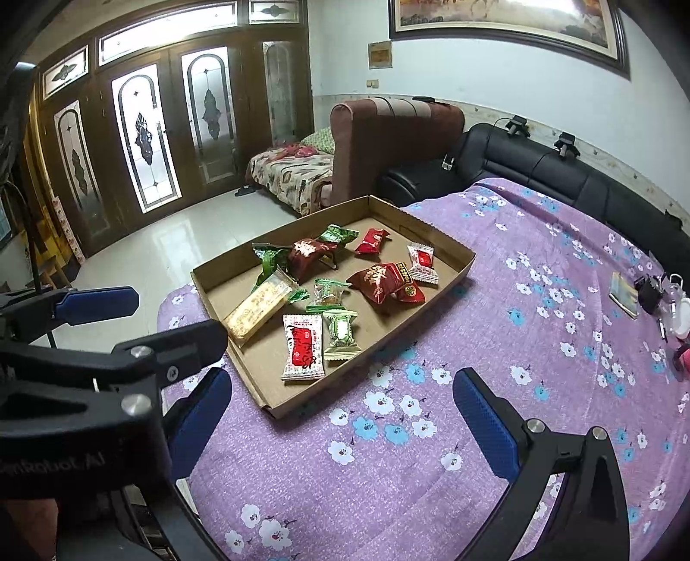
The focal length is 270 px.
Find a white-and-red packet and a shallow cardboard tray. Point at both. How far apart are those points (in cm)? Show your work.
White-and-red packet: at (303, 345), depth ~ 24.5 cm
Shallow cardboard tray: at (268, 358), depth ~ 24.9 cm
Difference across the image ~ 3.9 cm
Depth difference = 24.9 - 24.5 = 0.4 cm
Total distance = sqrt(difference across the image**2 + depth difference**2) = sqrt(3.9**2 + 0.4**2) = 3.9 cm
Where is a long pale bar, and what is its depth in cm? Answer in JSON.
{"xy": [259, 308], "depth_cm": 26.4}
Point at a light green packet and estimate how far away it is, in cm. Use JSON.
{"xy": [341, 332], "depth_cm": 24.6}
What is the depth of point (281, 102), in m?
2.539
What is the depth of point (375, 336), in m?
0.268
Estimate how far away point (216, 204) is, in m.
2.465
